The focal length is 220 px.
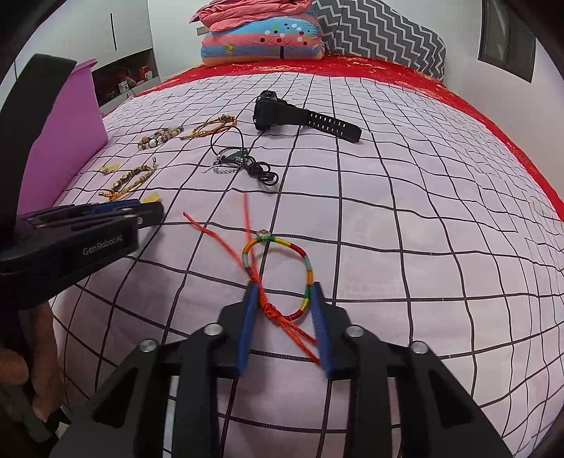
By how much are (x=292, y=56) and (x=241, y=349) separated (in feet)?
3.932

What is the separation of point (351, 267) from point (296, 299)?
4.0 cm

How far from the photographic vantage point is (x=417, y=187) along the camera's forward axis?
17.6cm

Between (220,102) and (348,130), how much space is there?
10.57 inches

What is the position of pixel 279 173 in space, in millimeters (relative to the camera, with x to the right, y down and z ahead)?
(-4, -58, 185)

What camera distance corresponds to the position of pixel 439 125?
0.305 m

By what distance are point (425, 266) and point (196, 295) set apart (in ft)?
0.494

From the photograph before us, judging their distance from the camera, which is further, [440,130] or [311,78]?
[311,78]

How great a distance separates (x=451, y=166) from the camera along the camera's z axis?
204 mm

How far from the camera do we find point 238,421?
0.077 m

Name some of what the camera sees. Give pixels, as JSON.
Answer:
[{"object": "multicoloured thread bracelet", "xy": [305, 260]}]

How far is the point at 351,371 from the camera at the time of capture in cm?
6.3

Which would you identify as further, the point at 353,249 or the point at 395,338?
the point at 353,249

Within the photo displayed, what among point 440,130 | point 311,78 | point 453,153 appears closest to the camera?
point 453,153

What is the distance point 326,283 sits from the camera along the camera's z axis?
0.409 ft

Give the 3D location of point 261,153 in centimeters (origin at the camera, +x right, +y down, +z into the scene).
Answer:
(-2.3, -9.1, 21.3)

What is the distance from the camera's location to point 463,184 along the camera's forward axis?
0.604 feet

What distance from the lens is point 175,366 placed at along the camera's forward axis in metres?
0.061
